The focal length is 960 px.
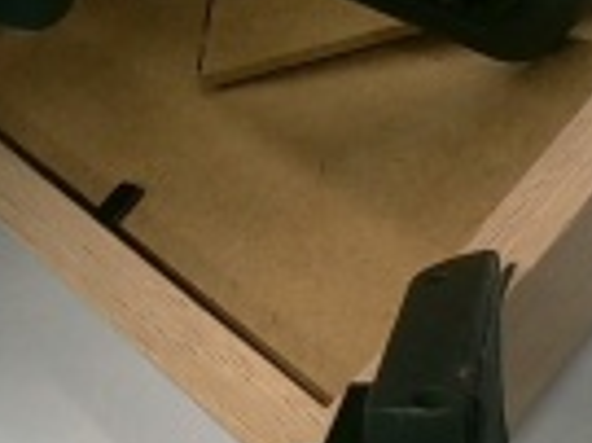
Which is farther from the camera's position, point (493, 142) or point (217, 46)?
point (217, 46)

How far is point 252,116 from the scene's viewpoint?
142 mm

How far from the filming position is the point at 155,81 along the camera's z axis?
0.153m

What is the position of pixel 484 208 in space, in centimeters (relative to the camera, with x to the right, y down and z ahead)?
(2.1, -0.2, 10.7)

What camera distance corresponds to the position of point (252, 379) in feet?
0.350

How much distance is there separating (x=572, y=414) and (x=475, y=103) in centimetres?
4.4

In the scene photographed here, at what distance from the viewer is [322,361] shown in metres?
0.108

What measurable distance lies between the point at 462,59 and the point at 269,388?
53 mm

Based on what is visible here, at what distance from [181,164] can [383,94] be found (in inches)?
1.21

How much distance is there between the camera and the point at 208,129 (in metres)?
0.145

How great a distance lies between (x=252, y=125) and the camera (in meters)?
0.141

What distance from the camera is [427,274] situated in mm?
90

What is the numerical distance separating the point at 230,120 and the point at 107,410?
52mm

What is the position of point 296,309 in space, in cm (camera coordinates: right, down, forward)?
(0.0, 1.1, 12.1)

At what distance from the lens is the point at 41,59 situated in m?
0.167

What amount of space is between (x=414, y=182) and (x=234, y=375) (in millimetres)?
34

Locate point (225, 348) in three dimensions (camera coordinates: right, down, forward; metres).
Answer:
(-0.008, 0.016, 0.121)

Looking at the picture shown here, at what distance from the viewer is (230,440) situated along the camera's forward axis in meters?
0.148
